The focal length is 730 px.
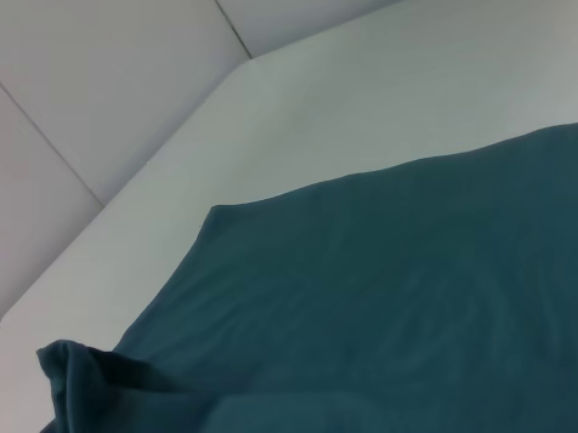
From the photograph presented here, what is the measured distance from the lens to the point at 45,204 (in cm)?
99.7

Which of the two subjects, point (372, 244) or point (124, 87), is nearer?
point (372, 244)

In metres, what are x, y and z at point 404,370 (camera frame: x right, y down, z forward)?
(0.068, 0.091, 0.427)

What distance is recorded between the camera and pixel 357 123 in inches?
30.58

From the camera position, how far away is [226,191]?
833 millimetres

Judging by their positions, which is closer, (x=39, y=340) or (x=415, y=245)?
(x=415, y=245)

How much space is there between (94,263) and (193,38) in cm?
46.4

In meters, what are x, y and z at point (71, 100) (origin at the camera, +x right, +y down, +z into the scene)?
(-0.295, -0.158, 1.033)

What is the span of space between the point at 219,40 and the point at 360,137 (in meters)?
0.558

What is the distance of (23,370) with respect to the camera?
2.464 feet

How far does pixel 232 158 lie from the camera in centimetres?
90.7

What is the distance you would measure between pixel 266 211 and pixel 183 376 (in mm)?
211

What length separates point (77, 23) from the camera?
3.439 ft

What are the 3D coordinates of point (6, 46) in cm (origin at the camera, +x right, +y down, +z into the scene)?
(-35.8, -21.6, 97.5)

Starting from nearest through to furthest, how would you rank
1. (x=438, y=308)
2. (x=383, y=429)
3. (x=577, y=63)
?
(x=383, y=429) < (x=438, y=308) < (x=577, y=63)

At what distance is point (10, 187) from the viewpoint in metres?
0.966

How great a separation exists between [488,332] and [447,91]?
1.175ft

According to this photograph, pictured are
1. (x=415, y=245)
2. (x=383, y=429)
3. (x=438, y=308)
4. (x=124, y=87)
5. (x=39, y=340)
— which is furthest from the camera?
(x=124, y=87)

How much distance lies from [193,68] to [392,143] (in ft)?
1.898

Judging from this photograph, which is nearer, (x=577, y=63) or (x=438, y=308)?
(x=438, y=308)

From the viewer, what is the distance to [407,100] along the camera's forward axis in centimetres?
75.3

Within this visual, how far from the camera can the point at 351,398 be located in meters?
0.433

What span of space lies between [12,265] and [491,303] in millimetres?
707
